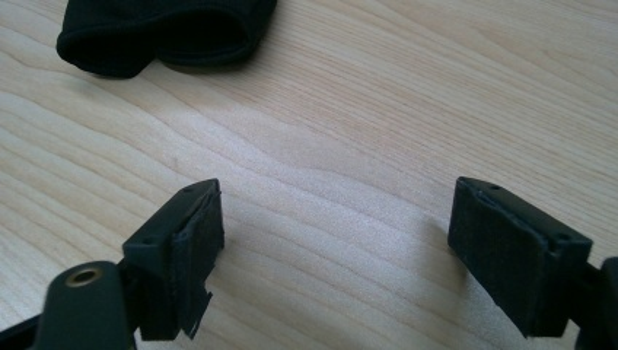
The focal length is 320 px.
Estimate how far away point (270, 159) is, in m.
0.121
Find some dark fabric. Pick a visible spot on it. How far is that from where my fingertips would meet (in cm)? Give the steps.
Where the fingertips would meet: pixel (333, 193), depth ~ 11.2 cm
Dark fabric: pixel (118, 32), depth ~ 12.3 cm
Forward = object depth - fingertip depth = 12.3 - 11.2 = 1.1 cm
Right of the fingertips ~ -8.3 cm
Down from the fingertips ~ -6.2 cm
Straight-line distance = sqrt(forward**2 + right**2 + down**2) = sqrt(1.1**2 + (-8.3)**2 + (-6.2)**2) = 10.4 cm
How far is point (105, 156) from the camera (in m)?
0.122
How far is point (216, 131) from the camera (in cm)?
12.7
